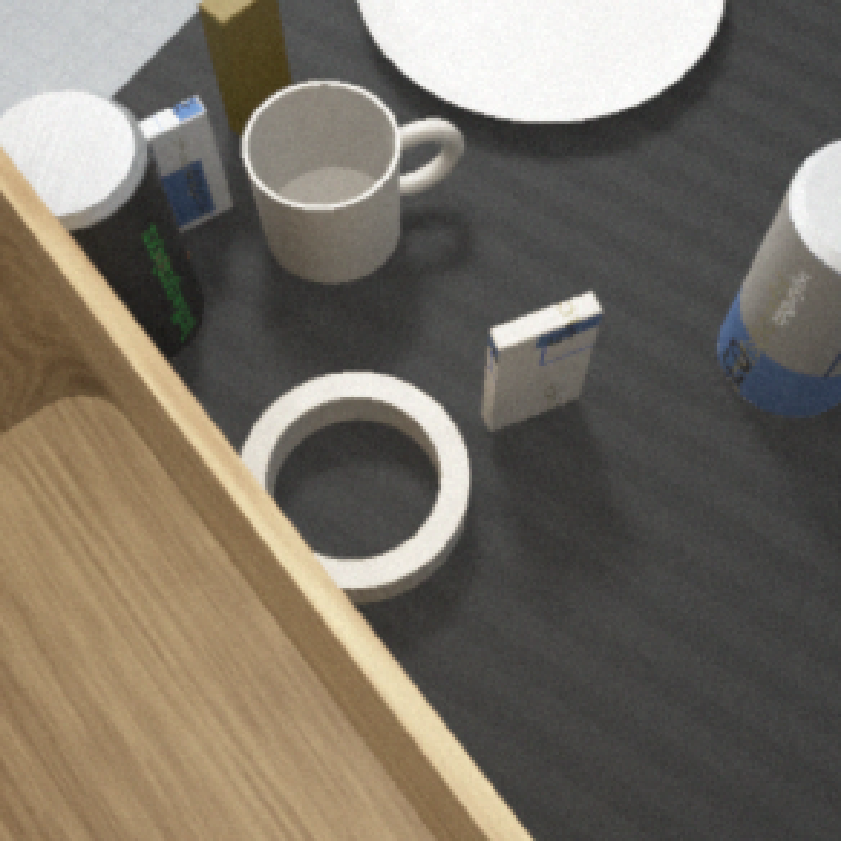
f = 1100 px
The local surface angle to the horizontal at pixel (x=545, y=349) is 90°.
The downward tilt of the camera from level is 65°.
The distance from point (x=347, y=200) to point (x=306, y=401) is 12 cm.
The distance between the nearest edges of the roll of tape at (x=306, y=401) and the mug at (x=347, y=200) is 6 cm.
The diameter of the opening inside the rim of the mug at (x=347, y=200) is 7 cm.
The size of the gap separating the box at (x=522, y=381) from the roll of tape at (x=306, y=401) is 2 cm.
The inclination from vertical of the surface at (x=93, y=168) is 90°.
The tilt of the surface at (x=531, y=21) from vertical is 90°.
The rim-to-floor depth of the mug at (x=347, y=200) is 6 cm.
